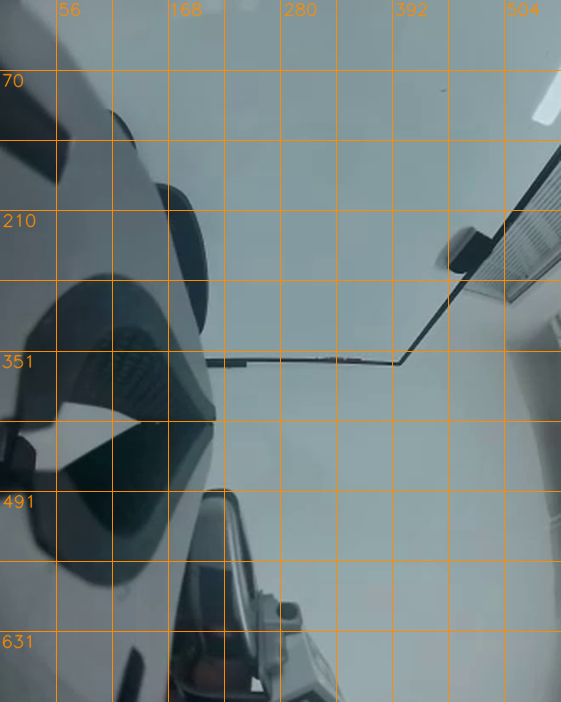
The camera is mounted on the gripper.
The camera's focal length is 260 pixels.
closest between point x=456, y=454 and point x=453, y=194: point x=453, y=194
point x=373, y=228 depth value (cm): 51.1
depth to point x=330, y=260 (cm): 58.7
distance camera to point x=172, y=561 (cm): 5.6
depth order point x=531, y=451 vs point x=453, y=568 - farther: point x=531, y=451
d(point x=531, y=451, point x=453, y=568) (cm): 79.2
